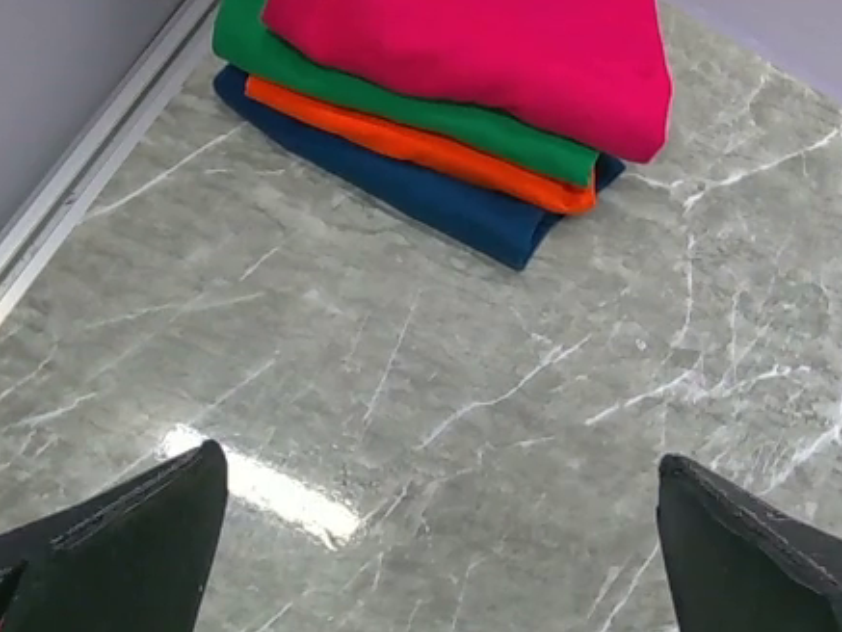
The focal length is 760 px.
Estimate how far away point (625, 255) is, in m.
0.495
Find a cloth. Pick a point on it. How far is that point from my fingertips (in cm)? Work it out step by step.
Where the fingertips would meet: at (439, 468), depth ≈ 14.9 cm
Cloth: at (496, 224), depth ≈ 44.2 cm
Forward = object depth - fingertip depth = 44.2 - 14.9 = 29.3 cm
Right of the fingertips ≈ 2.2 cm
Down from the fingertips ≈ -10.8 cm
Total distance = √(forward² + right² + down²) = √(29.3² + 2.2² + (-10.8)²) = 31.3 cm
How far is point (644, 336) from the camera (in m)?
0.480
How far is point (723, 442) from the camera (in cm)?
47.2
